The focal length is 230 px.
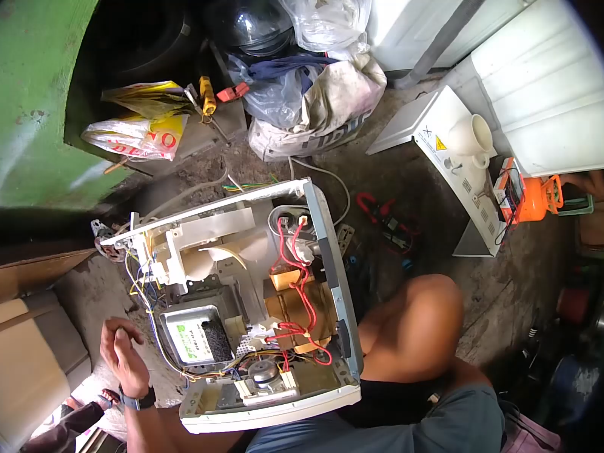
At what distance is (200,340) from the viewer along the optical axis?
20.2 cm

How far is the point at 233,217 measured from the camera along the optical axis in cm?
23.9

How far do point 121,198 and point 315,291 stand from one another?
26.70 inches

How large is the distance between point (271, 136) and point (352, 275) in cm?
45.5

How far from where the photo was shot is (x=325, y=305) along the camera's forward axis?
239 mm

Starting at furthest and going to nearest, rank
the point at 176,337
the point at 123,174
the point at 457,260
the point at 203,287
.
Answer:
the point at 457,260 > the point at 123,174 > the point at 203,287 > the point at 176,337

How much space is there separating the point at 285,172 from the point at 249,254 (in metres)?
0.43

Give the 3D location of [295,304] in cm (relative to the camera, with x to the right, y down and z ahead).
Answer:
(-0.6, 8.2, 23.4)

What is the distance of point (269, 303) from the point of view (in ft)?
0.75

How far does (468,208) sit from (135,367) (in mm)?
768

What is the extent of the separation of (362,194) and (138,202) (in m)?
0.76

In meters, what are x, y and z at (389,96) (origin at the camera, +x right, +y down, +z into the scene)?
(0.333, -0.471, 0.714)

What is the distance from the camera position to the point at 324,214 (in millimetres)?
225

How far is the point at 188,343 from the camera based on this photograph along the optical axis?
20.0 cm

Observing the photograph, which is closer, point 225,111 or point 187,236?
point 187,236

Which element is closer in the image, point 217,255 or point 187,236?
point 187,236

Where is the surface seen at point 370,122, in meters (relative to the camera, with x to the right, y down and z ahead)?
(0.238, -0.350, 0.708)

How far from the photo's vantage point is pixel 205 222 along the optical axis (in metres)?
0.22

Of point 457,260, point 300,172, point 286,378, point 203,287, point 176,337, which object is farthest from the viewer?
point 457,260

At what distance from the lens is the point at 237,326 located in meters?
0.22

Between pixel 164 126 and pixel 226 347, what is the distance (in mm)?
367

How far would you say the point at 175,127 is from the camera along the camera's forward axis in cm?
35.1
